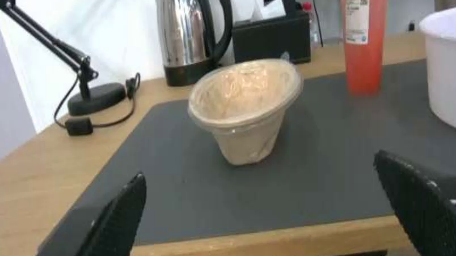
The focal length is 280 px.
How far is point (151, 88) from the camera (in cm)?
83.5
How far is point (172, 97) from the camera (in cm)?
71.2
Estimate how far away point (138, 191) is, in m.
0.11
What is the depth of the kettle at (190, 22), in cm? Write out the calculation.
Physical size ≈ 20.1 cm
Edges: (157, 22), (232, 22)
Apparent size = 232 - 157 = 75 px
Depth = focal length * physical size / apparent size = 280 * 20.1 / 75 = 75.0 cm
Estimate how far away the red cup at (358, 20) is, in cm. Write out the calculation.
Physical size ≈ 6.4 cm
Edges: (342, 20), (384, 20)
Apparent size = 384 - 342 = 42 px
Depth = focal length * physical size / apparent size = 280 * 6.4 / 42 = 42.7 cm
